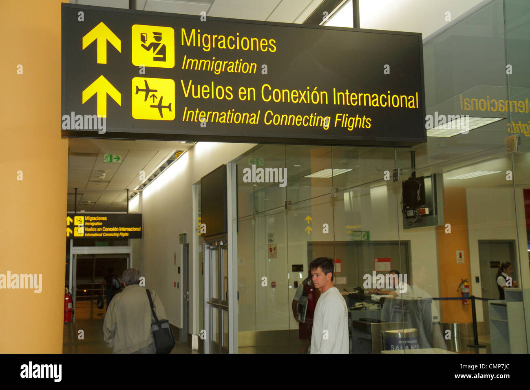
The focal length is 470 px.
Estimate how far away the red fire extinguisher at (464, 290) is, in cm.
351.6
